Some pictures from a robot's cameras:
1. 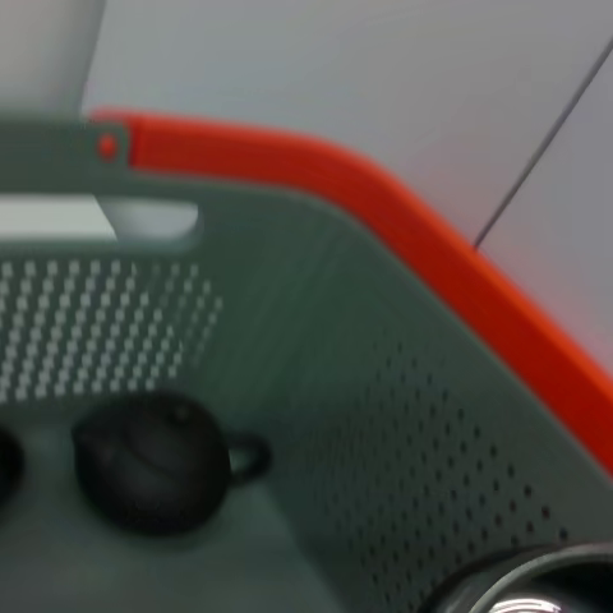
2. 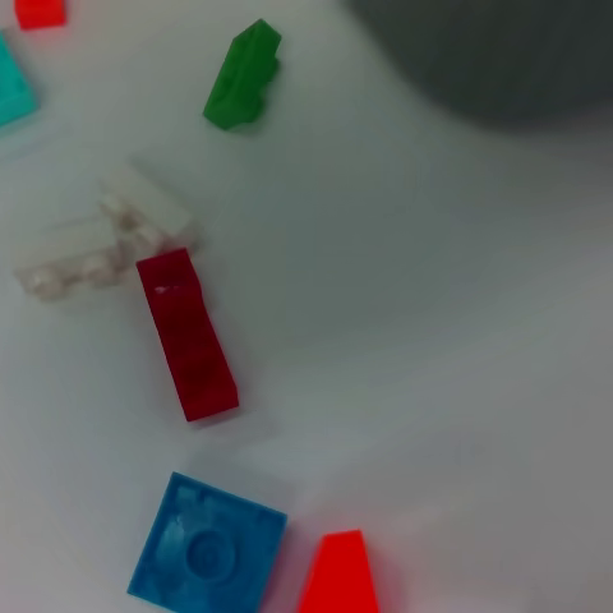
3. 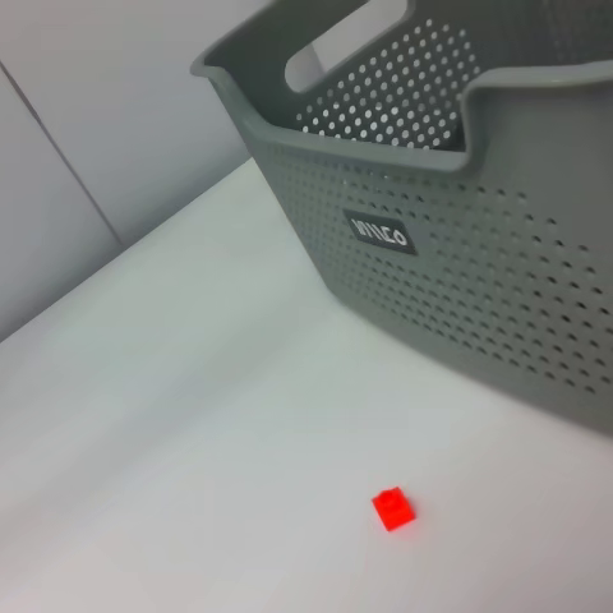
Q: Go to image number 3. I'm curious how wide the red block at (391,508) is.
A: 0.7 inches
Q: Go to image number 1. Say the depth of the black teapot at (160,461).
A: It's 14.3 inches away.
